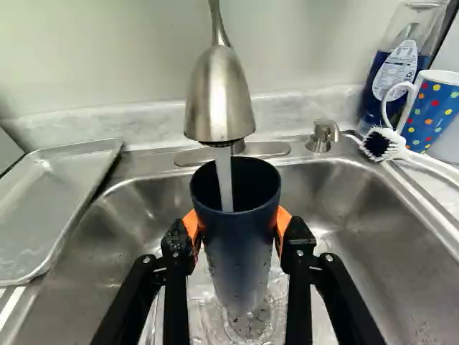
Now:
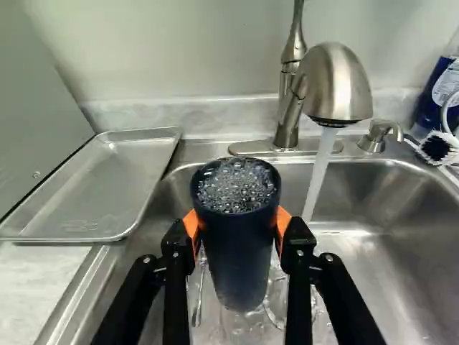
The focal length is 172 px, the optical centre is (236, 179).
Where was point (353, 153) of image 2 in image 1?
[303, 154]
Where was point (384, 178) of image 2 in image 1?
[332, 177]
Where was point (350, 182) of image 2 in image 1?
[301, 183]
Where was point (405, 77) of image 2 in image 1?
[348, 74]
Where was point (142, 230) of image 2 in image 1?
[64, 264]
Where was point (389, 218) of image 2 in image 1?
[341, 216]
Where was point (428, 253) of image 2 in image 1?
[378, 248]
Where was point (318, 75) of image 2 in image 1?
[198, 86]
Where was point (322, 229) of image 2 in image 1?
hidden
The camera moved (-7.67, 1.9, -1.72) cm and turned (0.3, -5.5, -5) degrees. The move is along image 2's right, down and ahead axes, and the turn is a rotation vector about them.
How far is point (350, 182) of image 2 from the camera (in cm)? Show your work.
Same point in image 1: (301, 183)
Lens distortion: small
Without the rotation = (301, 183) rotated by (-0.3, 5.5, 5) degrees = (320, 191)
Disparity in x = 320 - 350 = -30 px
Pixels from centre = 320 - 236 = 84 px
Depth = (focal length * move right - pixels from centre * move ahead) / disparity = (172 * (-7.67) - 84 * (-1.72)) / (-30) = (-1319.24 - (-144.48)) / (-30) = -1174.76 / (-30) = 39.2 cm
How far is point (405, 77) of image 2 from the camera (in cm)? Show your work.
Same point in image 1: (348, 74)
Lens distortion: too large to triangulate
Estimated depth: about 38.1 cm
